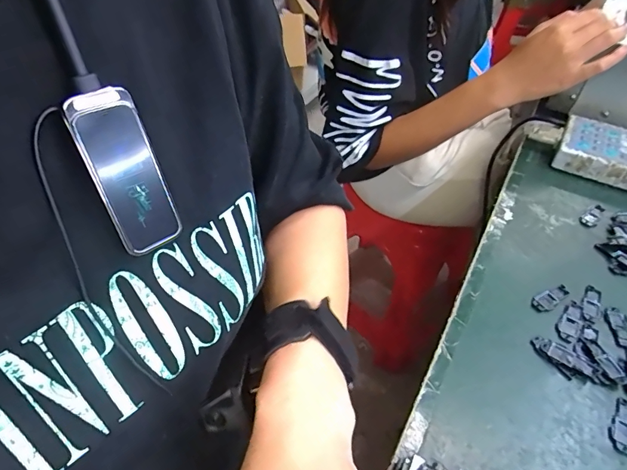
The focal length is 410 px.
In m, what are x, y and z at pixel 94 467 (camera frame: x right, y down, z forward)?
(-0.099, 0.105, 0.186)

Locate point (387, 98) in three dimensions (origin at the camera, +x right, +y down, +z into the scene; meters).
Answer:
(0.107, -0.196, 0.591)

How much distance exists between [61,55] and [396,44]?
1.651ft

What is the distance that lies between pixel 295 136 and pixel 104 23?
14.6 cm

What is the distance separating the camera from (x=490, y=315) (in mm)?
350

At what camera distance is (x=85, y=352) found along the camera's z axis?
173 mm

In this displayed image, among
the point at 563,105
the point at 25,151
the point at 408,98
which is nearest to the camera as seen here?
the point at 25,151

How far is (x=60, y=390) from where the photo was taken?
0.169 metres

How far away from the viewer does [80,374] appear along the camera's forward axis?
0.174m

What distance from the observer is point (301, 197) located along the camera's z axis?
0.311 metres

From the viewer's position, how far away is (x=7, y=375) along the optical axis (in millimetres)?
154

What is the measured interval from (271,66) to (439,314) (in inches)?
28.18

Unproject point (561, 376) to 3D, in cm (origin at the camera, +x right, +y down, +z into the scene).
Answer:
(18.8, 10.7, 31.2)

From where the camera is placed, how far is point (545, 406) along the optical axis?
296 mm

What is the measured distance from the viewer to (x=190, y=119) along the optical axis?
0.192 metres

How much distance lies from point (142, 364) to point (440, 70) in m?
0.634

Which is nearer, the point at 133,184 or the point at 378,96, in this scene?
the point at 133,184

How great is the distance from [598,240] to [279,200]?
12.94 inches

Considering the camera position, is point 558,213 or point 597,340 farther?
point 558,213

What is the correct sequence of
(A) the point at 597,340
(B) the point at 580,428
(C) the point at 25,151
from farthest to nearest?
(A) the point at 597,340, (B) the point at 580,428, (C) the point at 25,151

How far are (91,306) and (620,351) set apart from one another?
37.2 centimetres

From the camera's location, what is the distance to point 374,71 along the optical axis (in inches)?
22.72

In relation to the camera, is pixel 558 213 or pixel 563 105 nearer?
pixel 558 213
